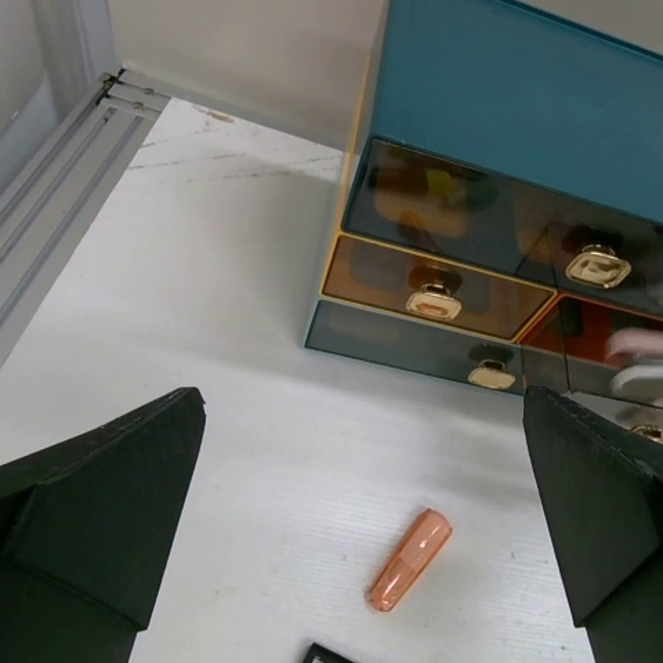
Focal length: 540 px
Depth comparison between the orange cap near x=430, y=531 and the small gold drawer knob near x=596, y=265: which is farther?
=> The orange cap is more distant.
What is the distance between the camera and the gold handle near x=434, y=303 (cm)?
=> Estimated at 39 centimeters.
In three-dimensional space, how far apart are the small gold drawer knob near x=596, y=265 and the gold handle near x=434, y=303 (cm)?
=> Estimated: 11 centimeters.
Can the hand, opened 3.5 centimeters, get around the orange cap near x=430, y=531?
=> Yes
